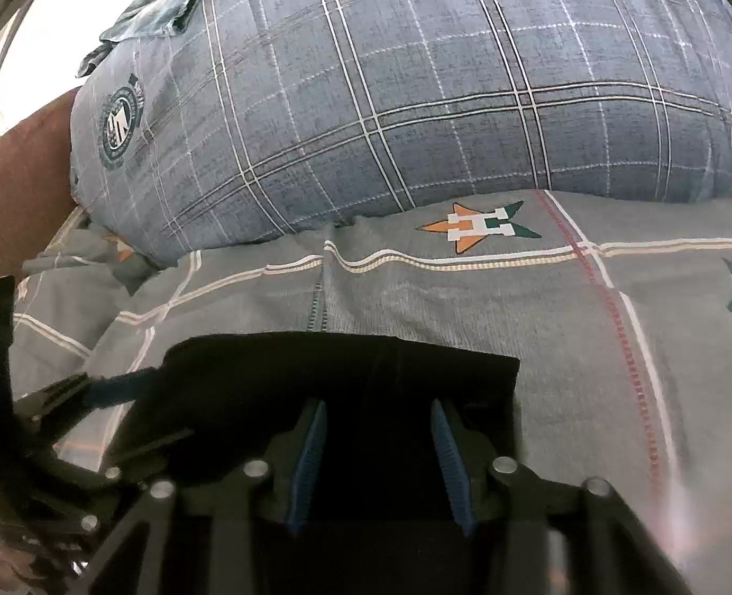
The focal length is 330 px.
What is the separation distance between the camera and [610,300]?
0.154 meters

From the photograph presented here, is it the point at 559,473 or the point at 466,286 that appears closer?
the point at 559,473

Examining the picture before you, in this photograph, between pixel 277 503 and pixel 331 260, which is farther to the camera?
pixel 331 260

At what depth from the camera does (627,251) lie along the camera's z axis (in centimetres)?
17.9

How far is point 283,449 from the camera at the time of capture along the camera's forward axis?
0.085m

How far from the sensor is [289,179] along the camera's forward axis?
0.348 metres

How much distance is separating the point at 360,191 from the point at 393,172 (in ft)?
0.142

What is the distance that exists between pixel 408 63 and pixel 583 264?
24.4 centimetres

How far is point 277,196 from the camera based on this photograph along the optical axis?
1.195 ft

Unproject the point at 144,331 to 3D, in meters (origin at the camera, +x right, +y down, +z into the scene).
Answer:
(-0.270, 0.036, 0.329)

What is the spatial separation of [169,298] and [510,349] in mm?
393

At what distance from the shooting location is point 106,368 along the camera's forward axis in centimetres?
30.7

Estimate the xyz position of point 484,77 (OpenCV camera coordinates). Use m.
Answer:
(0.109, -0.213, 0.245)

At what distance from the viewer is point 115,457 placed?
0.308 feet

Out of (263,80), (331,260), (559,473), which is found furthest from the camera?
(263,80)

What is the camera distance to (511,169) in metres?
0.288

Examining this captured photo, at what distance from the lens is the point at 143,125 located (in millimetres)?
354

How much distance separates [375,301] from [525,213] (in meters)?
0.165

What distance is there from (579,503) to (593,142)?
0.326 m

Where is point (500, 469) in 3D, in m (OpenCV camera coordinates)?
(0.035, 0.044, 0.071)

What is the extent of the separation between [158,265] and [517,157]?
0.535 meters

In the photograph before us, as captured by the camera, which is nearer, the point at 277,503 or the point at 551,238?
the point at 277,503

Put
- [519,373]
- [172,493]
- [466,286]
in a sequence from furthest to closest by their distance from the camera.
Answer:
[466,286], [519,373], [172,493]
